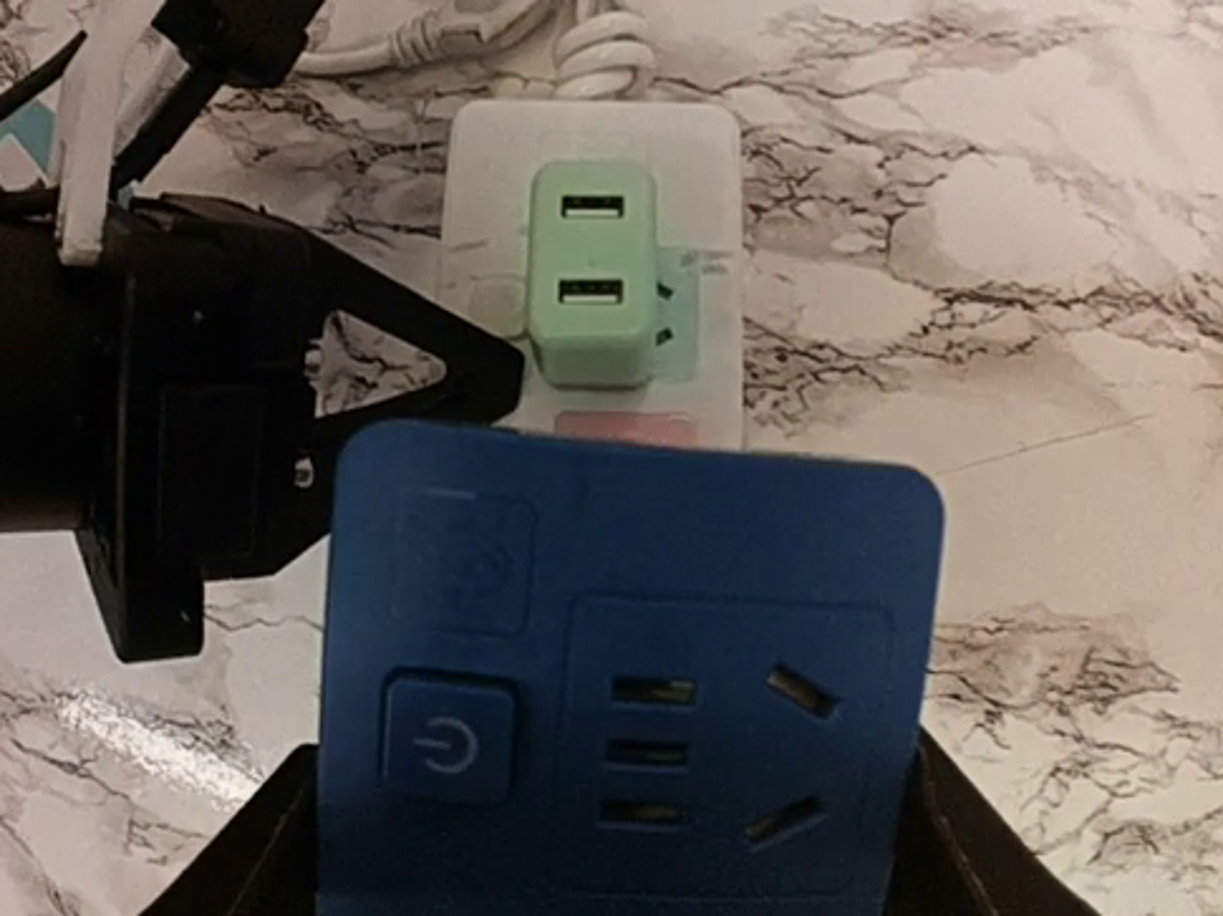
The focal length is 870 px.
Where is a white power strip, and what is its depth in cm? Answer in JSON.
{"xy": [495, 162], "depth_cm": 22.6}
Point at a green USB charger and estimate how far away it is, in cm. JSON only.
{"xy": [596, 271], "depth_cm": 17.1}
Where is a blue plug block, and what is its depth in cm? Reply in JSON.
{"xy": [634, 667], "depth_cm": 7.5}
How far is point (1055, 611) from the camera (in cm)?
22.0
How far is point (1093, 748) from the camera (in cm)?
20.9
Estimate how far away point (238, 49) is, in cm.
13.3
